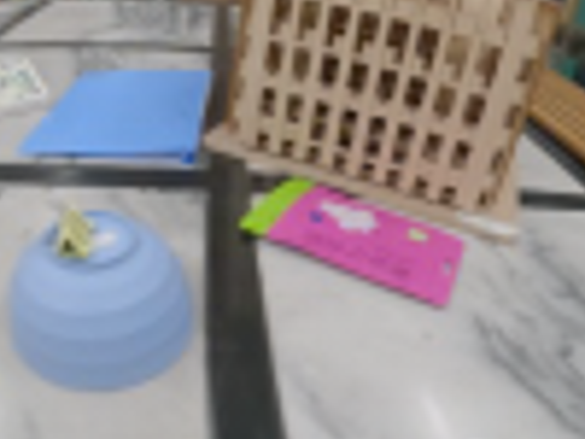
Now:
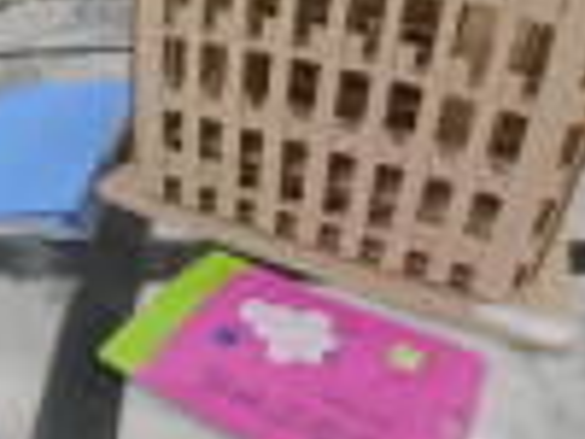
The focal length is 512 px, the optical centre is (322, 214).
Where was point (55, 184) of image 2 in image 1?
[173, 134]
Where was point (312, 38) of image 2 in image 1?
[365, 49]
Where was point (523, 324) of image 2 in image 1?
[486, 225]
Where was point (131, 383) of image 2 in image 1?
[263, 240]
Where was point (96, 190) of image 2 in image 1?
[204, 140]
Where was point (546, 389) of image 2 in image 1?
[502, 259]
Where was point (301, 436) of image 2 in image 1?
[365, 262]
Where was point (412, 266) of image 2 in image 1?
[418, 189]
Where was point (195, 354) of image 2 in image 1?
[299, 225]
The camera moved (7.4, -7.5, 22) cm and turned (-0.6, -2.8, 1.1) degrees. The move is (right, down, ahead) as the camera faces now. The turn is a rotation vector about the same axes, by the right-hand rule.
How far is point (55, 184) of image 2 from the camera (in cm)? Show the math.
Match in image 1: (173, 134)
Lens distortion: too large to triangulate
Depth by eye ≈ 40.5 cm
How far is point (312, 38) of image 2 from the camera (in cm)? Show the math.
Match in image 1: (365, 49)
Lens distortion: too large to triangulate
Depth by eye ≈ 30.6 cm
